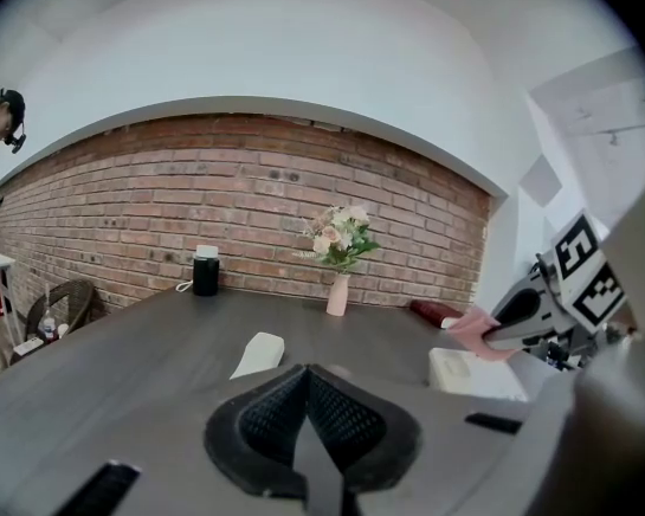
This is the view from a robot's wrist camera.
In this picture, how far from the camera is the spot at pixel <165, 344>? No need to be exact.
0.21 meters.

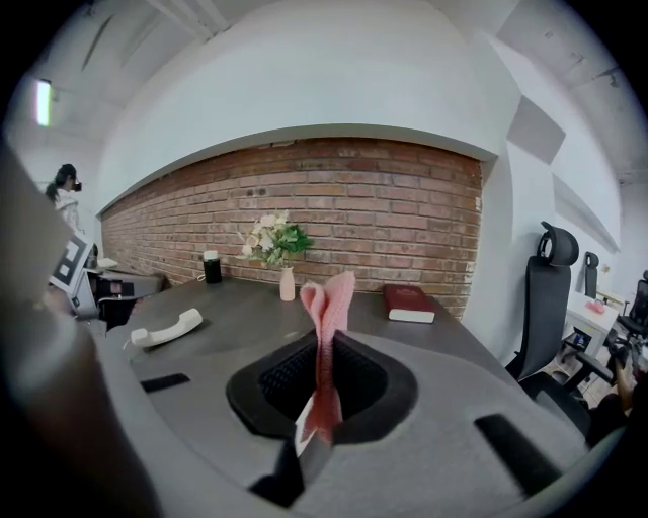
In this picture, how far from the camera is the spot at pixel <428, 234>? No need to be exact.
0.59 meters.

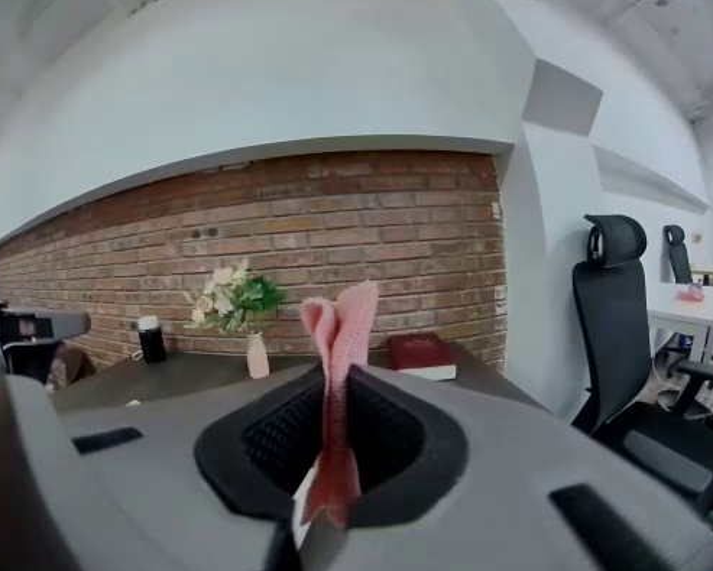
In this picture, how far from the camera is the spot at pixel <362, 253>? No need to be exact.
0.70 meters.

